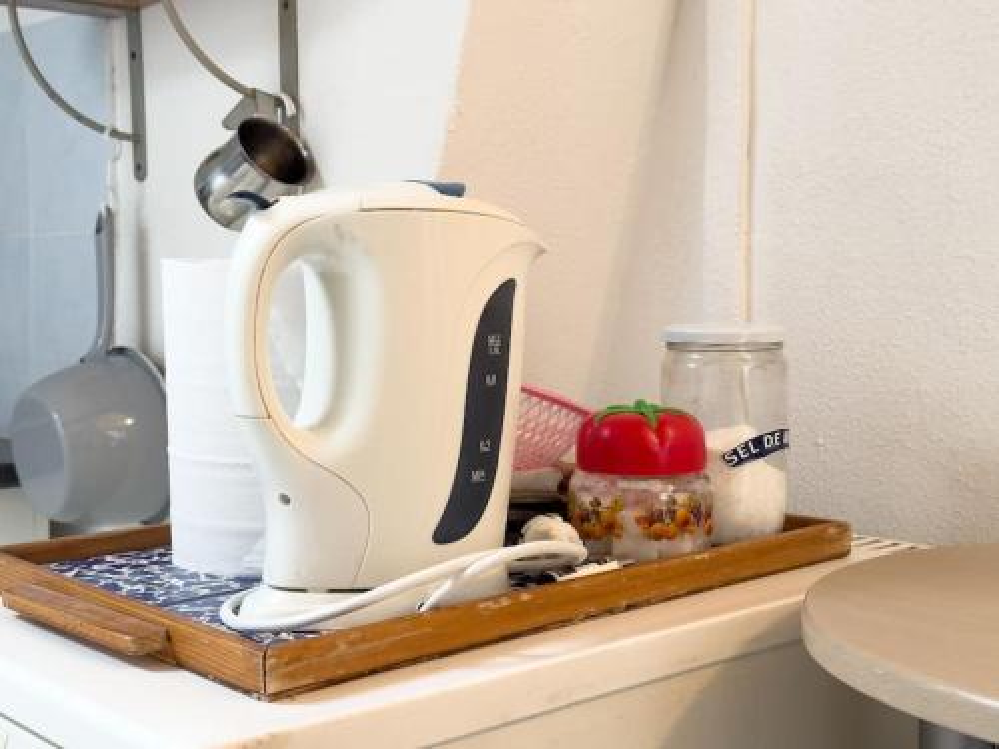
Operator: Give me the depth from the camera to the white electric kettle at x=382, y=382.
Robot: 1.08 meters
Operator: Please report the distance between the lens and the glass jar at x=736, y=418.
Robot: 1.30 meters
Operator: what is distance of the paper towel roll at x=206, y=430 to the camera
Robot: 1.19 meters
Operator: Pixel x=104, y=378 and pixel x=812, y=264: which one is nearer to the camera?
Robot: pixel x=812, y=264
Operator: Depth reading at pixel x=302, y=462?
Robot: 1.07 meters
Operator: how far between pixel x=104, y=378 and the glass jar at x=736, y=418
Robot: 0.65 meters
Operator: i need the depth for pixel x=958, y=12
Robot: 1.34 meters
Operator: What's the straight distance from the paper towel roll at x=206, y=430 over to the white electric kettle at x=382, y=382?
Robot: 0.17 meters
